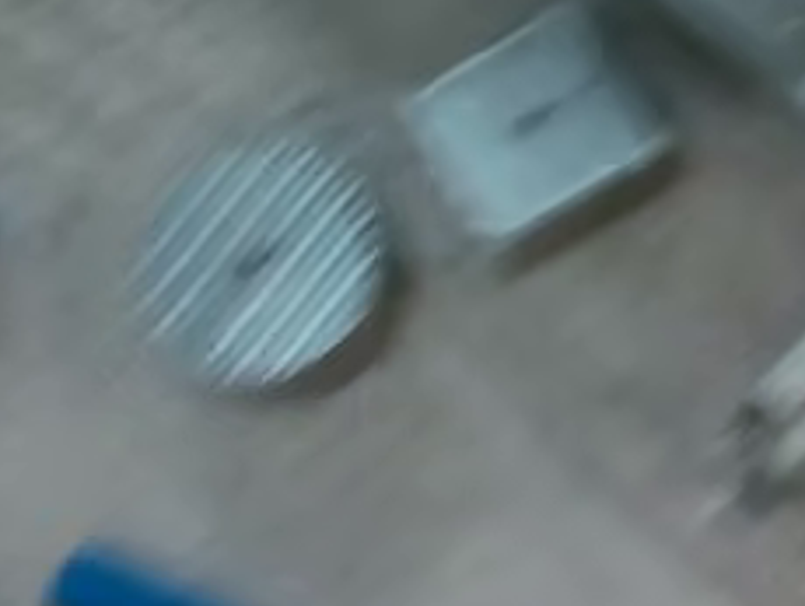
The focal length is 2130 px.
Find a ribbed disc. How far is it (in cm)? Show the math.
Position in the image: (260, 278)
Opposite edges: (199, 376), (334, 159)
Size in the image = sqrt((334 - 199)^2 + (376 - 159)^2) = 256 px
Physical size: about 5.1 cm
Depth = focal length * physical size / size in the image = 2130 * 5.1 / 256 = 42.4 cm
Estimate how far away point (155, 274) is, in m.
0.428
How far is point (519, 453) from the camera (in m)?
0.429
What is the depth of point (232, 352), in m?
0.419
